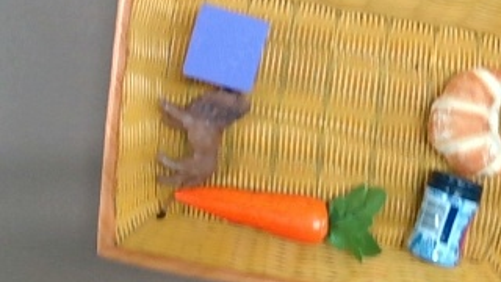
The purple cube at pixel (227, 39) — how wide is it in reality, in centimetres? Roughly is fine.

6 centimetres

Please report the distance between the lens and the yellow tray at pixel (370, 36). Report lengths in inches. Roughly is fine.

22 inches

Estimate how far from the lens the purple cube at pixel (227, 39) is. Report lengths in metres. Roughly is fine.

0.50 metres

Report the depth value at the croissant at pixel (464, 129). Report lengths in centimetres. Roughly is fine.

52 centimetres

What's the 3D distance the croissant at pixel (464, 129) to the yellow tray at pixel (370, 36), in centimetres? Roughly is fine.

12 centimetres

